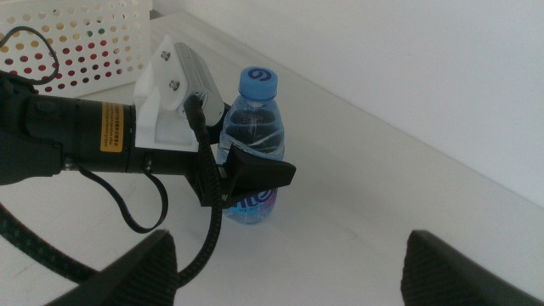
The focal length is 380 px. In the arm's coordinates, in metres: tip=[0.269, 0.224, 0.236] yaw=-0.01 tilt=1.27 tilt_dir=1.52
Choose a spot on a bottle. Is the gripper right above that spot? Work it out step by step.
Bottle: pixel (252, 132)
Where the gripper would land: below the picture
Gap right in the picture ≈ -0.014 m
Gap up in the picture ≈ 0.190 m
Picture right, in the arm's axes = (cos(yaw), sin(yaw)) = (cos(-0.01), sin(-0.01)) = (1.000, -0.010)
Picture up, in the arm's axes = (-sin(yaw), cos(yaw)) = (0.010, 1.000)
Move = gap right × picture right + gap up × picture up = -0.014 × (1.000, -0.010) + 0.190 × (0.010, 1.000) = (-0.012, 0.190) m
Goal = tip + move = (0.269, 0.224) + (-0.012, 0.190) = (0.257, 0.414) m
Distance to move = √((-0.012)² + 0.190²) = 0.190 m
Lined up (within 0.02 m)? 0.190 ≥ 0.02, so no
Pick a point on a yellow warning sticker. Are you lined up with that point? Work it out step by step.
Yellow warning sticker: pixel (112, 110)
Where the gripper would land: below the picture
Gap right in the picture ≈ -0.119 m
Gap up in the picture ≈ 0.174 m
Picture right, in the arm's axes = (cos(yaw), sin(yaw)) = (cos(-0.01), sin(-0.01)) = (1.000, -0.010)
Picture up, in the arm's axes = (-sin(yaw), cos(yaw)) = (0.010, 1.000)
Move = gap right × picture right + gap up × picture up = -0.119 × (1.000, -0.010) + 0.174 × (0.010, 1.000) = (-0.117, 0.175) m
Goal = tip + move = (0.269, 0.224) + (-0.117, 0.175) = (0.152, 0.399) m
Distance to move = √((-0.117)² + 0.175²) = 0.211 m
Lined up (within 0.02 m)? 0.211 ≥ 0.02, so no
